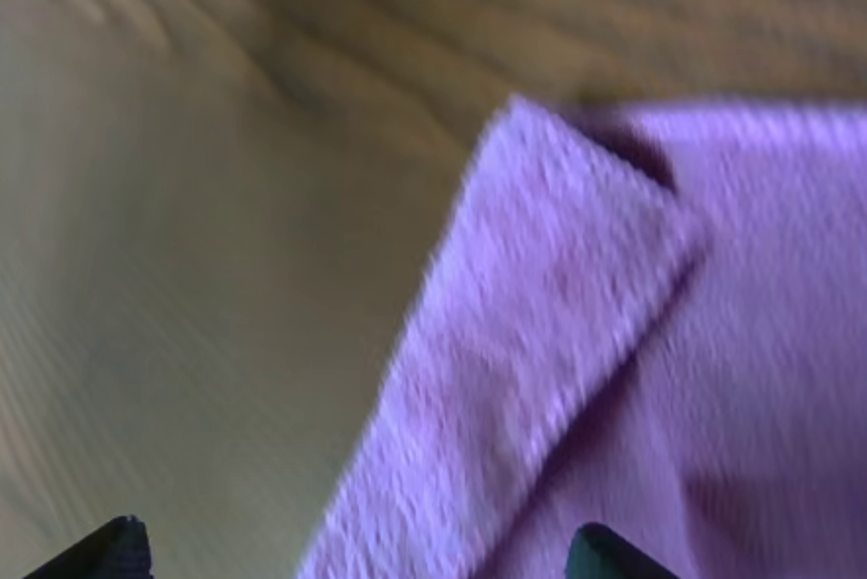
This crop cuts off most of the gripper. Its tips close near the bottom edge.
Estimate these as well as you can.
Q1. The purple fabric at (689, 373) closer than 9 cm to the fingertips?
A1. Yes.

